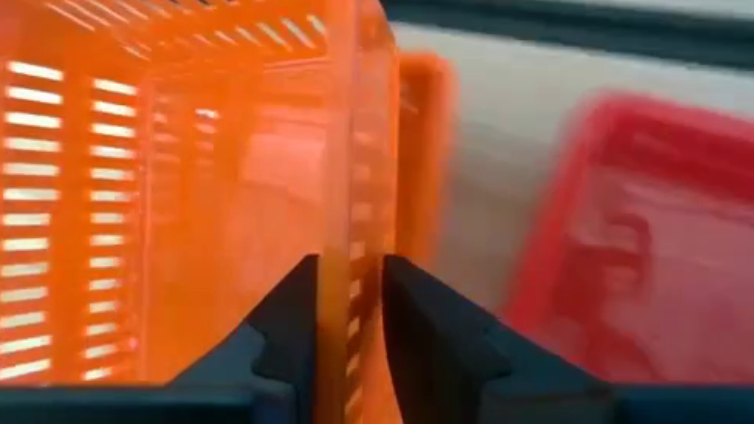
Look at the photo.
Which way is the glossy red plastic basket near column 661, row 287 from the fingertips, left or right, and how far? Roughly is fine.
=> 5in right
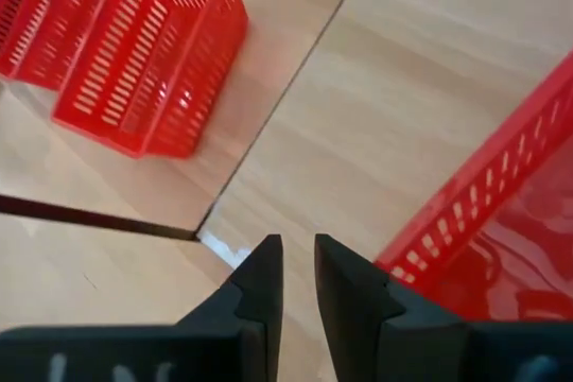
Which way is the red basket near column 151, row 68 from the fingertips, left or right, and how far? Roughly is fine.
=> 5in left
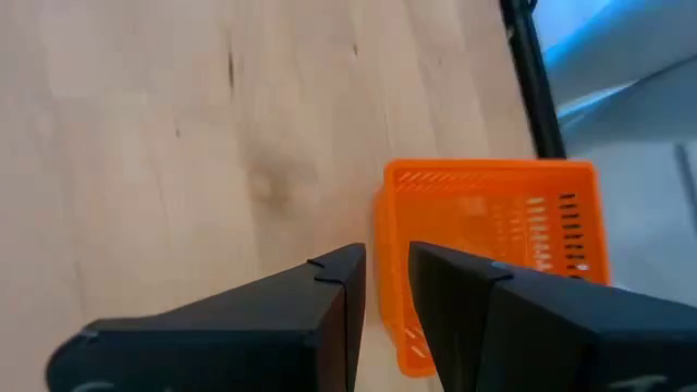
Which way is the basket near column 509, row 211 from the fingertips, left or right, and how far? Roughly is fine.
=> 5in right
